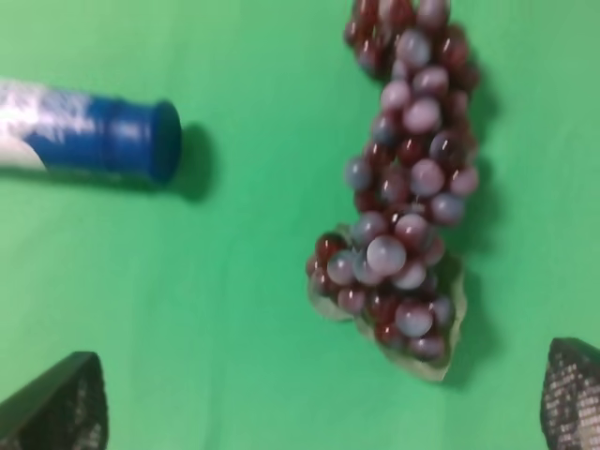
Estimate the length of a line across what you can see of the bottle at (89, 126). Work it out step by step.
True size ≈ 4.5 cm
Edge pixels: (84, 171), (93, 95)
Size in pixels = sqrt((93 - 84)^2 + (171 - 95)^2) = 77 px
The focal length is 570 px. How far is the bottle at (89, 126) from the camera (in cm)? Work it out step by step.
Distance from the camera = focal length * true size / size in pixels = 570 * 4.5 / 77 = 33.3 cm
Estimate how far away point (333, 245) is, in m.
0.328
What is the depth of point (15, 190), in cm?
38.2
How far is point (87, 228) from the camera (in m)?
0.376
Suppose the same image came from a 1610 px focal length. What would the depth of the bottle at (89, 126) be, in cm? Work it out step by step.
Distance from the camera = focal length * true size / size in pixels = 1610 * 4.5 / 77 = 94.1 cm
